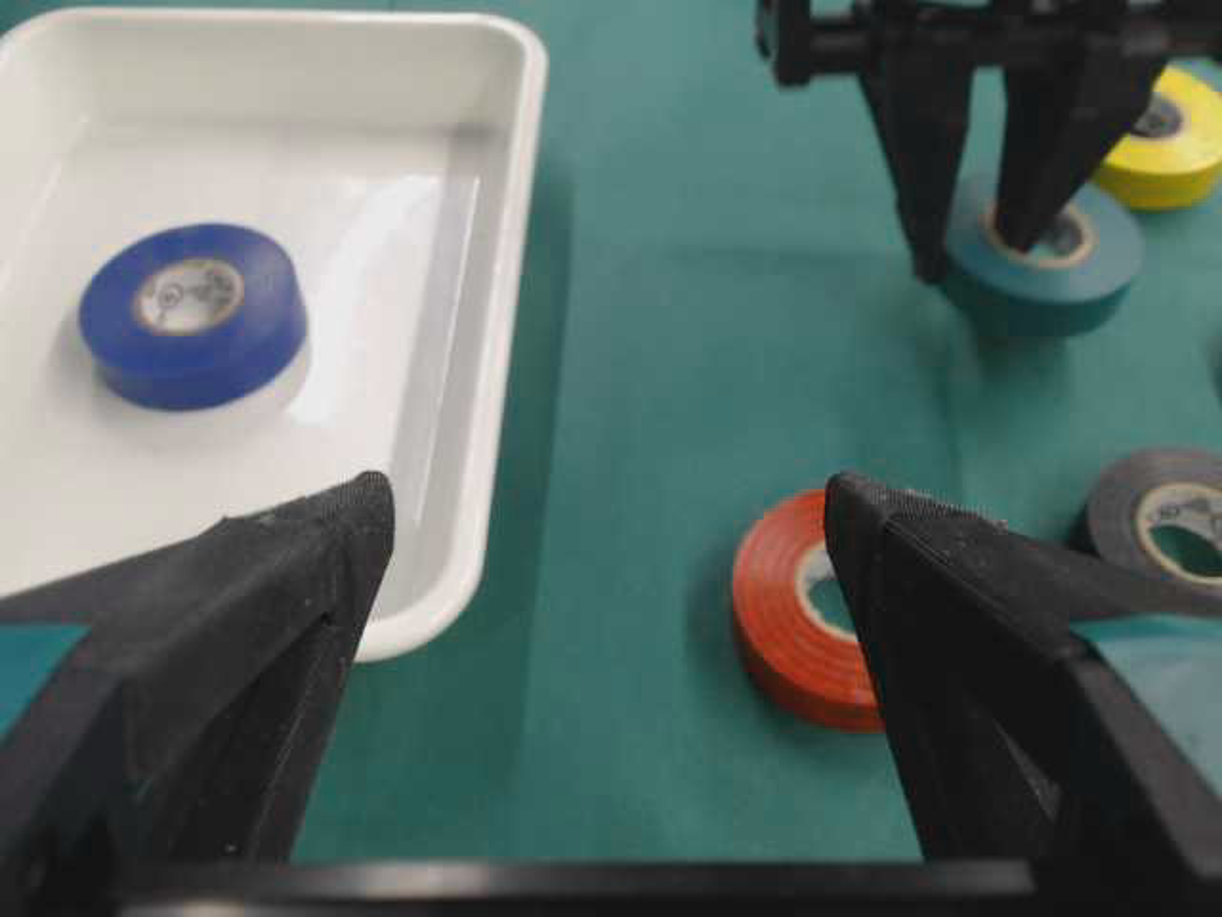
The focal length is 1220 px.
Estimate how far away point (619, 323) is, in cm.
44.5
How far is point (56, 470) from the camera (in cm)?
40.3
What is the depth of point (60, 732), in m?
0.09
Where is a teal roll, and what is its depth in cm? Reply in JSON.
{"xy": [1054, 291], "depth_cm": 40.2}
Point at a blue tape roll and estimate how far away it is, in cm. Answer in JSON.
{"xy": [193, 316], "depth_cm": 43.6}
